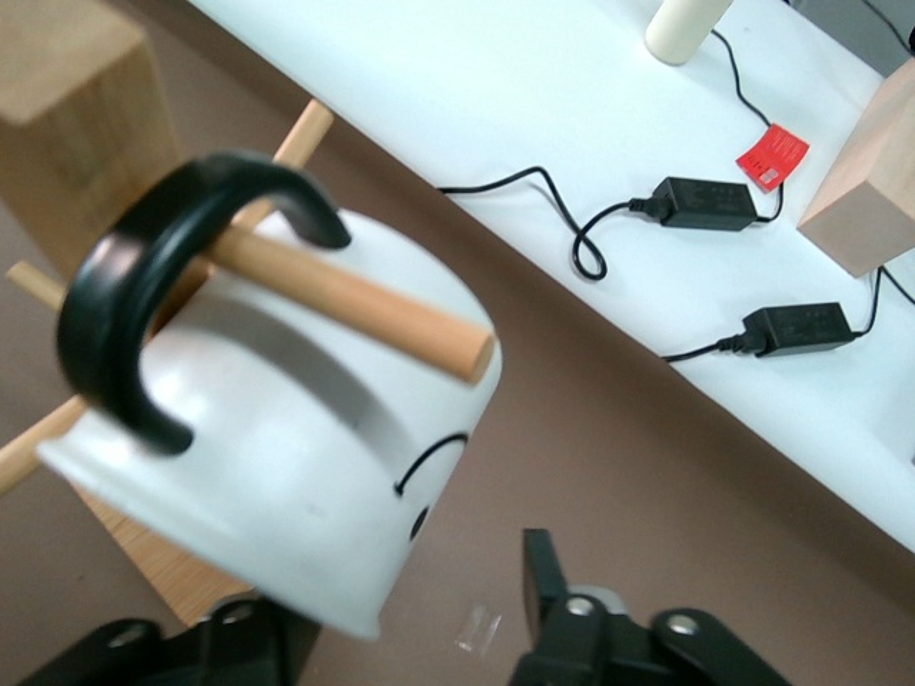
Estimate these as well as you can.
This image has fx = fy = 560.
Input: Say how far the tool tip is from the peg at (358, 307).
Output: ~0.102 m
